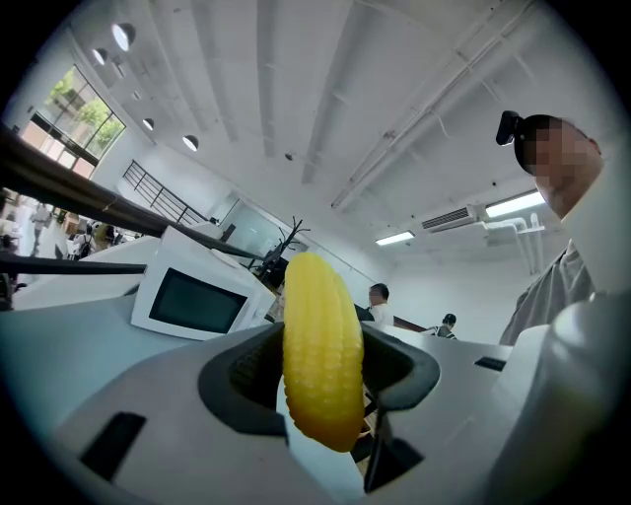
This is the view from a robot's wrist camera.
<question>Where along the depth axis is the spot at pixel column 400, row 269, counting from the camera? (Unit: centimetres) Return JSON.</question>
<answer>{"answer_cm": 435.1}</answer>
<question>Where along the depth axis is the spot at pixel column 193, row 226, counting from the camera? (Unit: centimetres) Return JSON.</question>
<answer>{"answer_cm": 243.2}</answer>
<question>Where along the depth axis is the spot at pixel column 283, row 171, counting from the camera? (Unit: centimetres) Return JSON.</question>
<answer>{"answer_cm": 427.3}</answer>
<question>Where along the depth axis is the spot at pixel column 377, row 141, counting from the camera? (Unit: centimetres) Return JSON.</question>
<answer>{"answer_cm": 186.4}</answer>
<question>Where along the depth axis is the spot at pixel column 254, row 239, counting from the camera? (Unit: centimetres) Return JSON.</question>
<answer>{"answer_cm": 525.6}</answer>
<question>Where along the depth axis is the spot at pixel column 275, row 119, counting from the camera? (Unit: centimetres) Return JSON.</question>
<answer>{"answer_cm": 264.7}</answer>
